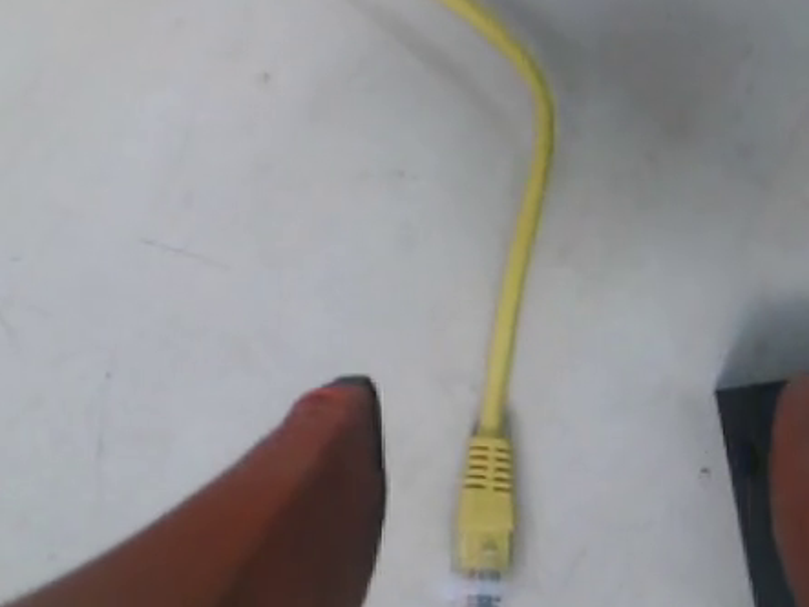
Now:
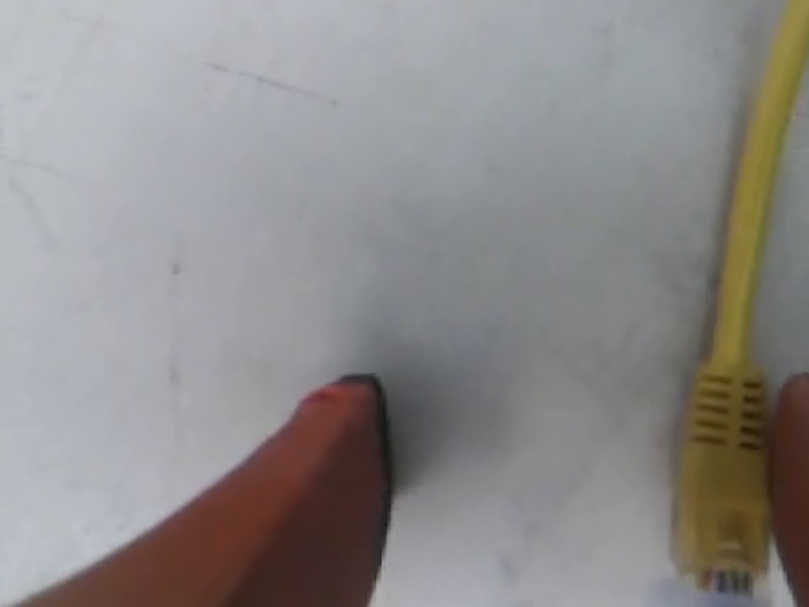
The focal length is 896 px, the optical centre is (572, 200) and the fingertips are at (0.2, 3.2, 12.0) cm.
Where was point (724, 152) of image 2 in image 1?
[482, 304]
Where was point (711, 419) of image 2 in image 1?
[475, 473]
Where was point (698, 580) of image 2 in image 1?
[467, 575]
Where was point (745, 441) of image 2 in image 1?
[499, 486]
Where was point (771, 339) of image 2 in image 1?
[512, 424]
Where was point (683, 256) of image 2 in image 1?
[454, 373]
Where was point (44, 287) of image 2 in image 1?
[14, 387]
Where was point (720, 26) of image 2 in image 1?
[480, 225]
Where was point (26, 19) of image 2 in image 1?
[18, 208]
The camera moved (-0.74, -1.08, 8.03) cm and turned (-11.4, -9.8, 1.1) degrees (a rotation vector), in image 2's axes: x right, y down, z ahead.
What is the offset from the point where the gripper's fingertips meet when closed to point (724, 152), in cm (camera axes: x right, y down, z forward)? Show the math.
Same point in image 1: (482, 304)
Lens distortion: small
Without the rotation = (482, 304) rotated by (11.4, 9.8, -1.1) degrees = (636, 125)
Shift in x = 636 − 724 = -88 px
Pixels from centre = 636 − 572 = 64 px
Depth = (focal length × move right − pixels from centre × move ahead) / shift = (896 × (-0.74) − 64 × 8.03) / (-88) = (-663.04 − 513.92) / (-88) = -1176.96 / (-88) = 13.4 cm
Right of the camera = (x − centre x) × depth / focal length = (724 − 572) × 13.4 / 896 = 2.3 cm
Down from the camera = (y − centre y) × depth / focal length = (152 − 200) × 13.4 / 896 = -0.7 cm
Offset = (right, down, depth) − fingertips = (2.3, -0.7, 13.4) − (0.2, 3.2, 12.0) = (2.1, -3.9, 1.4) cm
If I closed now, would that point be between the fingertips? no
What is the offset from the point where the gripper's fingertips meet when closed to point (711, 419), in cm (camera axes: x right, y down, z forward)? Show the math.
Same point in image 1: (475, 473)
Lens distortion: small
Without the rotation = (475, 473) rotated by (11.4, 9.8, -1.1) degrees = (633, 286)
Shift in y = 286 − 419 = -133 px
Pixels from centre = 286 − 200 = 86 px
Depth = (focal length × move down − pixels from centre × move ahead) / shift = (896 × (-1.08) − 86 × 8.03) / (-133) = (-967.68 − 690.58) / (-133) = -1658.26 / (-133) = 12.5 cm
Right of the camera = (x − centre x) × depth / focal length = (711 − 572) × 12.5 / 896 = 1.9 cm
Down from the camera = (y − centre y) × depth / focal length = (419 − 200) × 12.5 / 896 = 3.1 cm
Offset = (right, down, depth) − fingertips = (1.9, 3.1, 12.5) − (0.2, 3.2, 12.0) = (1.7, -0.1, 0.5) cm
If I closed now, would that point be between the fingertips? maybe
